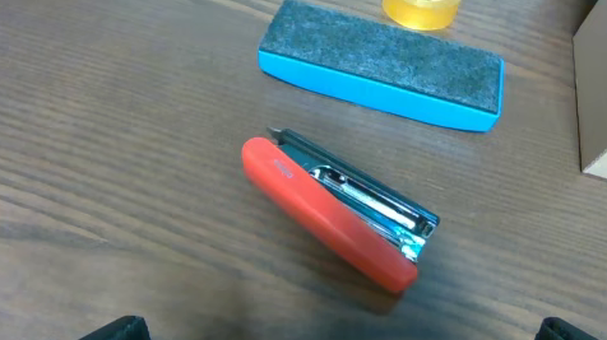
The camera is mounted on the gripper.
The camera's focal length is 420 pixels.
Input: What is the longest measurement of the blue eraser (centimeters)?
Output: 14.3 cm end to end.
